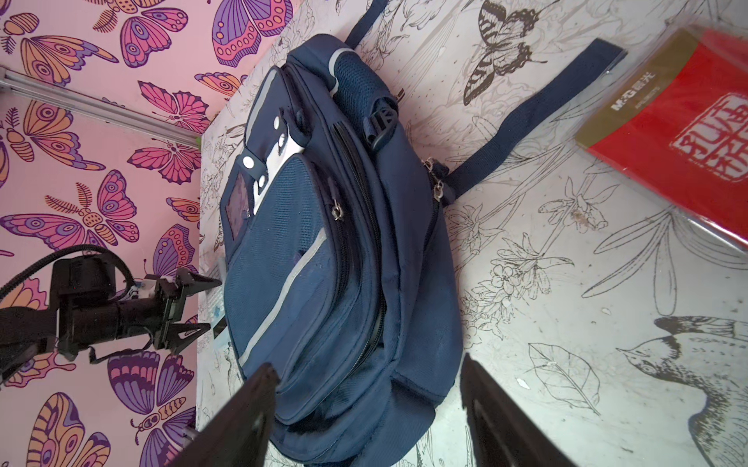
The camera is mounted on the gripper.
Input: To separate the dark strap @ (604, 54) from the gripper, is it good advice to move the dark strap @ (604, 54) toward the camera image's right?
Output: yes
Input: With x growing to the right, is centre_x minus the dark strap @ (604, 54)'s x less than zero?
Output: yes
